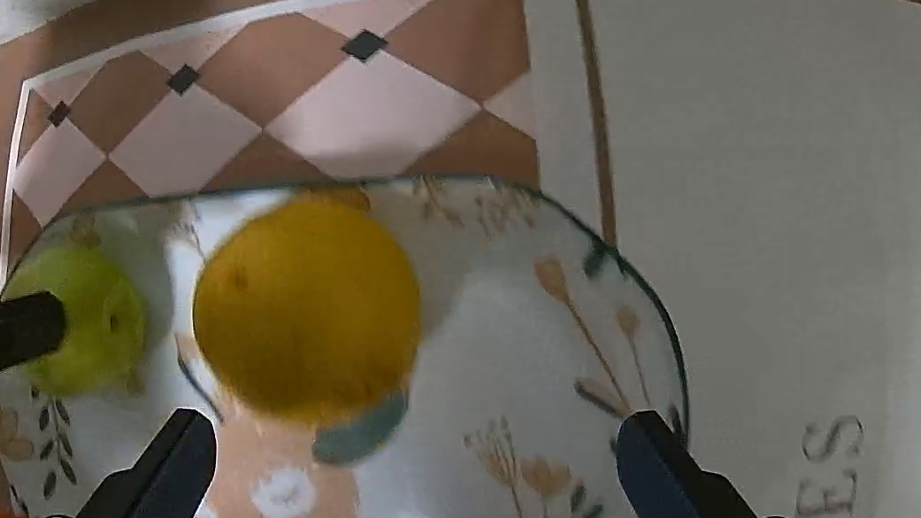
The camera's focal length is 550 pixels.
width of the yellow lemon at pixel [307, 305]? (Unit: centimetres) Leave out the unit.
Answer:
5.7
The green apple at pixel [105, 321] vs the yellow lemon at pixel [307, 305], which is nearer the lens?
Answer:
yellow lemon
